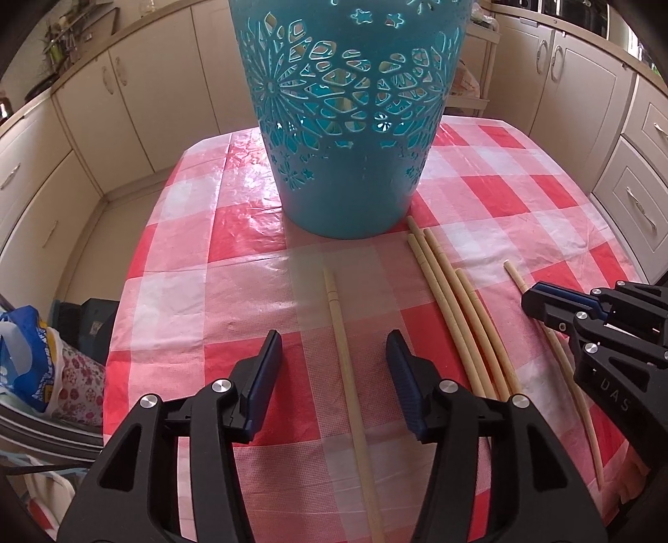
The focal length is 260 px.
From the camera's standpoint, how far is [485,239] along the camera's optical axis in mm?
165

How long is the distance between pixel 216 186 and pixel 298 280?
0.128 meters

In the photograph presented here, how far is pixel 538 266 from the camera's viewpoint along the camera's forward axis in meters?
0.149

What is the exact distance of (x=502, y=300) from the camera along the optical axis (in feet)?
0.450

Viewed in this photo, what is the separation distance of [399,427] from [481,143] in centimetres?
31.2

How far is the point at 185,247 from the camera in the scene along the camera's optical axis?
16.5cm

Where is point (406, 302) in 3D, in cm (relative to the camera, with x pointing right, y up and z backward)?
(4.2, -1.7, -14.0)

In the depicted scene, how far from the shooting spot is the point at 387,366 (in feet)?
0.392

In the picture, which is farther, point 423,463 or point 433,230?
point 433,230

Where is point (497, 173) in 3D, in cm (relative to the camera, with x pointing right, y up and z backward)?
(17.2, 10.2, -21.3)

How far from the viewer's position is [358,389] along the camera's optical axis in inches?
4.47

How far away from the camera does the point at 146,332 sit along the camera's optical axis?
127 millimetres

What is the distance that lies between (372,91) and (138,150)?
3.935 feet

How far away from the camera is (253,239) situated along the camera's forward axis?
168mm

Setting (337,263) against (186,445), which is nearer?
(186,445)

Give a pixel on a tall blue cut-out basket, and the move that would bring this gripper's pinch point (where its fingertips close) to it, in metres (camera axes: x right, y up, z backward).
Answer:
(346, 146), offset (0.007, 0.091, 0.024)

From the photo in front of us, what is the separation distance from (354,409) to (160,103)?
1.120 meters

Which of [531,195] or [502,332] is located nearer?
[502,332]

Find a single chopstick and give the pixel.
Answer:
[338, 334]
